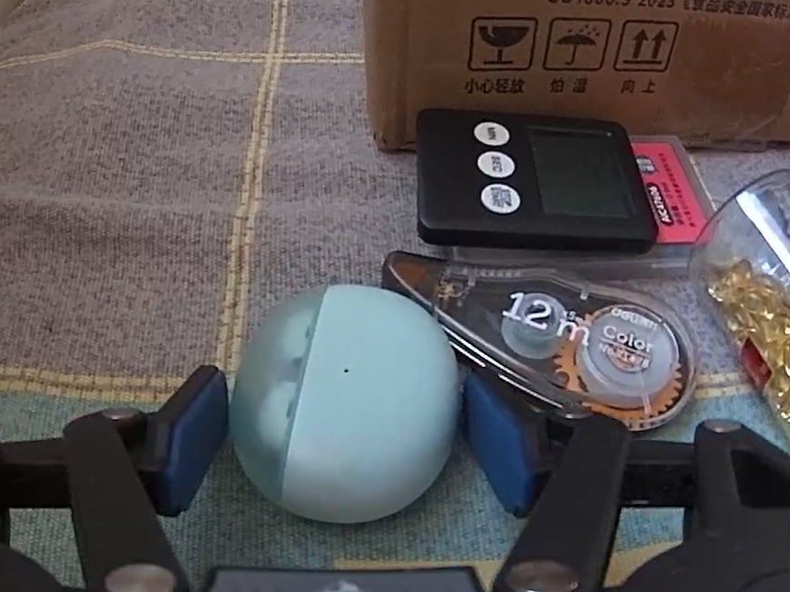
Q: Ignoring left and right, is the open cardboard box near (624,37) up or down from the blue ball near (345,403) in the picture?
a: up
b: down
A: a
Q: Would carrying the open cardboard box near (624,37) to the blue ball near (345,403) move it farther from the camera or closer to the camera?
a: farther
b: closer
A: b
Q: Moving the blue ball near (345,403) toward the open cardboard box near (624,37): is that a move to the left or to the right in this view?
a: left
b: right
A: b
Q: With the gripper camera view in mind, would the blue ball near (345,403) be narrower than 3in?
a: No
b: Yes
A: b
